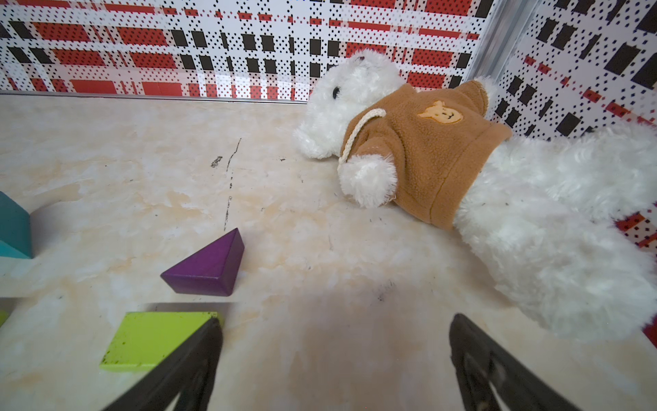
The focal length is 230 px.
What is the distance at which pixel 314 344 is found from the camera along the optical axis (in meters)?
0.160

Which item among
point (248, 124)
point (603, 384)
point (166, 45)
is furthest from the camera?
point (166, 45)

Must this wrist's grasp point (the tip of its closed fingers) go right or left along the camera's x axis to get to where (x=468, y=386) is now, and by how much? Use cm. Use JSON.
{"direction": "right", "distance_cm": 4.8}

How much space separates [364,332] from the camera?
0.168 m

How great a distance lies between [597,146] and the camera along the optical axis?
0.161m

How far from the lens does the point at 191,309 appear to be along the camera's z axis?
170 mm

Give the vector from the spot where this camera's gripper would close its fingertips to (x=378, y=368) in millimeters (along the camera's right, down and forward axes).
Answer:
(32, 53, 59)

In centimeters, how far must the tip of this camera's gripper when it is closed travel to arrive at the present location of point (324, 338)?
7.9

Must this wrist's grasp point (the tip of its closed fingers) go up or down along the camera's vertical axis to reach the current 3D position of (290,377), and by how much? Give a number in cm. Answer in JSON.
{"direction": "down", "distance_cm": 5.4}

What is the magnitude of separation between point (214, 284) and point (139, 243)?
97mm

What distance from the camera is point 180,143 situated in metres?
0.298

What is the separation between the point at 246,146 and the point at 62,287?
20.6cm

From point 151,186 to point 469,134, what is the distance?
0.308 m

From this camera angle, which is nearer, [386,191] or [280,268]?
[386,191]

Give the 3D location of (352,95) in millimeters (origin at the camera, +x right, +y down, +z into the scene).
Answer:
(21, -94, 216)

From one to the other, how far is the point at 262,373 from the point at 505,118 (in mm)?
463

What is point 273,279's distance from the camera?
0.615 feet

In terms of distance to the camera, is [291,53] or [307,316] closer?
[307,316]

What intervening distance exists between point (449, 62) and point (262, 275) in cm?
44.4

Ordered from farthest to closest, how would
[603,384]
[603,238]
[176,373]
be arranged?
[603,384] → [603,238] → [176,373]

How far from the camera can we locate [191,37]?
37.0 centimetres

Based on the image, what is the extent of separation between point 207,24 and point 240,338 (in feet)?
1.380

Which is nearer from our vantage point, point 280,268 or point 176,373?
point 176,373

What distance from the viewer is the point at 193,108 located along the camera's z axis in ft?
1.172

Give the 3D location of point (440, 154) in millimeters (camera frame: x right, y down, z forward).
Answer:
(83, -33, 173)

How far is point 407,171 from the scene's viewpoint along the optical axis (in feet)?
0.602

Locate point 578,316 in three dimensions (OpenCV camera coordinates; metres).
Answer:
(0.130, 0.056, 0.120)
